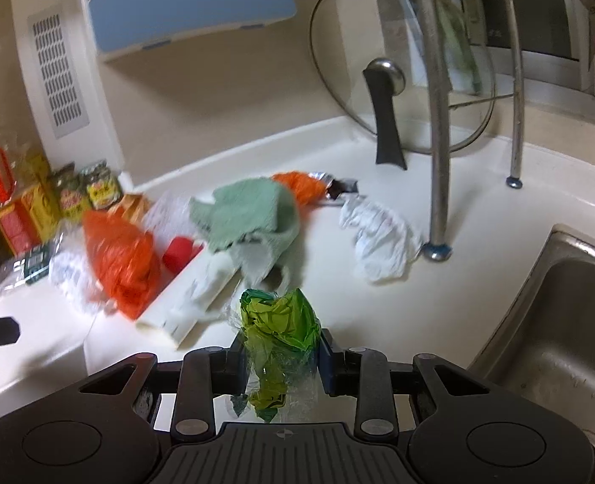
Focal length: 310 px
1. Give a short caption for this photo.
Robot gripper tidying up crumpled plastic
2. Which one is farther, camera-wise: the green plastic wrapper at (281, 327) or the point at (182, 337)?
The point at (182, 337).
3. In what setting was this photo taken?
A kitchen, at a white countertop
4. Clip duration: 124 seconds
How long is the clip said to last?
The clip lasts 124 seconds.
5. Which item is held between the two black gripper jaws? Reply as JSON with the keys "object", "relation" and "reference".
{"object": "crumpled green and clear plastic", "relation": "between", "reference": "black gripper jaws"}
